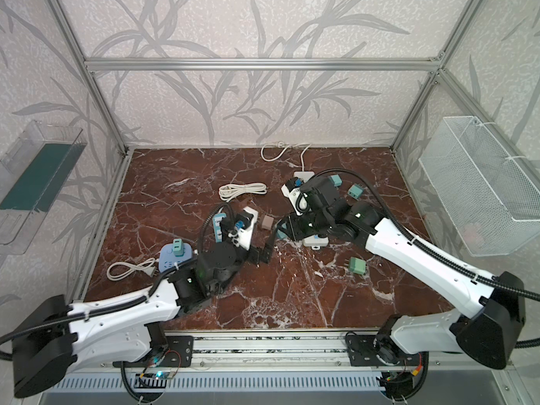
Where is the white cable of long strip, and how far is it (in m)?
(308, 145), 1.256 m
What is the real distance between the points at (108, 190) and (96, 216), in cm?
12.3
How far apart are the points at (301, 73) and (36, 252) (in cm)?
99.5
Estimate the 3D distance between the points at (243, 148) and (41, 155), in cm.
72.7
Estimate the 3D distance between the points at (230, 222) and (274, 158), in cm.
54.0
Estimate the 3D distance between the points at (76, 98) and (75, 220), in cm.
41.3
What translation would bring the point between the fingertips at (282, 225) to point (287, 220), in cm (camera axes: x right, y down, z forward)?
0.1, -3.2, -10.1
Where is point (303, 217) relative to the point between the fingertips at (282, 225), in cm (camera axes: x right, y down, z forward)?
3.9, -3.9, -10.6
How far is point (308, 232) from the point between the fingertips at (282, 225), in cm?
12.1
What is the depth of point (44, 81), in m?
0.81
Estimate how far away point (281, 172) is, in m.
1.16
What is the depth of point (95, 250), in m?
0.97
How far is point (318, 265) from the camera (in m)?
0.92
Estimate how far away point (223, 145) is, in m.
1.29
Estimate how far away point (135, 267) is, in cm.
89.9
